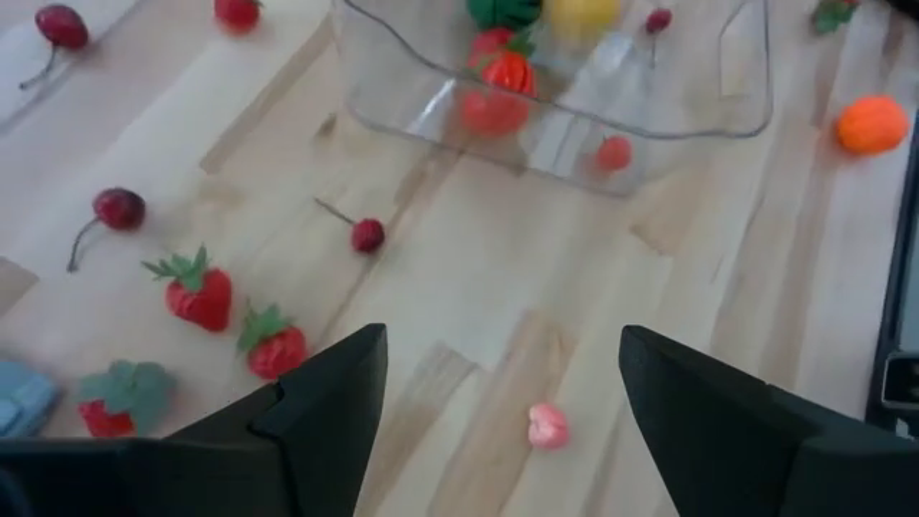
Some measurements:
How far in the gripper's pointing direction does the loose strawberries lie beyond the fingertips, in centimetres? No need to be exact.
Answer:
About 12 cm
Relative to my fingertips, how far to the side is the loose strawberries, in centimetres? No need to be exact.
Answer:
14 cm left
